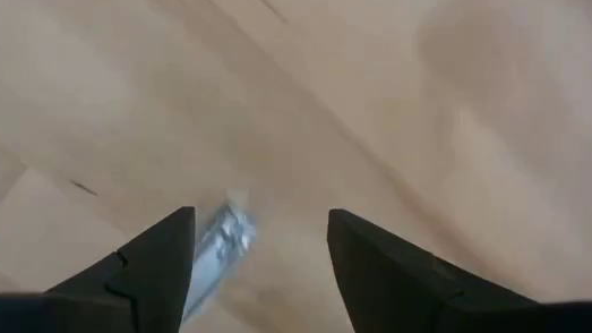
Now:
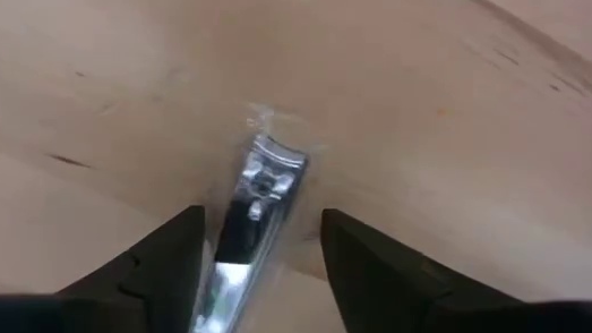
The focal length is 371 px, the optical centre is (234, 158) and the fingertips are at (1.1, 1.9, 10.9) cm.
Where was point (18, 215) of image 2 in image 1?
[26, 218]
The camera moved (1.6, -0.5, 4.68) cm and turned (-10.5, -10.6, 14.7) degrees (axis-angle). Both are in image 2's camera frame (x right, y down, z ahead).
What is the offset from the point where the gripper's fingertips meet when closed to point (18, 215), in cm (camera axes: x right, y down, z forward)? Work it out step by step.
In image 1: (26, 218)
Lens distortion: small
Without the rotation = (26, 218) rotated by (10.5, 10.6, -14.7) degrees = (123, 186)
Shift in x = 123 - 18 = 105 px
Pixels from centre = 123 - 234 = -111 px
Depth = (focal length * move right - pixels from centre * move ahead) / shift = (371 * 1.6 - (-111) * 4.68) / 105 = (593.6 - (-519.48)) / 105 = 1113.08 / 105 = 10.6 cm
Right of the camera = (x - centre x) * depth / focal length = (18 - 234) * 10.6 / 371 = -6.2 cm
Down from the camera = (y - centre y) * depth / focal length = (215 - 158) * 10.6 / 371 = 1.6 cm
From the fingertips = (right, down, depth) - fingertips = (-6.2, 1.6, 10.6) - (1.1, 1.9, 10.9) = (-7.3, -0.3, -0.3) cm
Between the fingers? no
